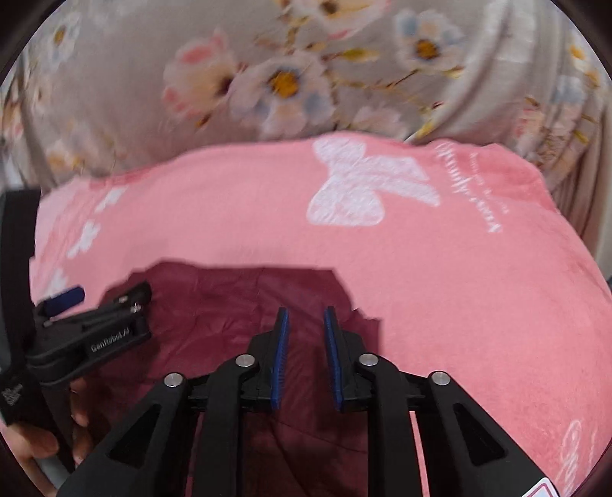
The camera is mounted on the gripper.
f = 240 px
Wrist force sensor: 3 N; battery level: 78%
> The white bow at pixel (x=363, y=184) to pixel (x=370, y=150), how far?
0.136 metres.
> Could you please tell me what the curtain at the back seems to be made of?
It seems to be made of fabric with a floral print.
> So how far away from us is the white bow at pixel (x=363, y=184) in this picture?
0.362 metres.
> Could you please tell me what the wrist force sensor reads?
3 N
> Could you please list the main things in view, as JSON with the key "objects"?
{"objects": ["gripper in the foreground", "second black gripper device", "hand", "dark red cloth", "pink surface with white designs", "floral curtain"]}
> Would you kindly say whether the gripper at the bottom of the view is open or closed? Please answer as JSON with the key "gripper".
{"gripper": "open"}
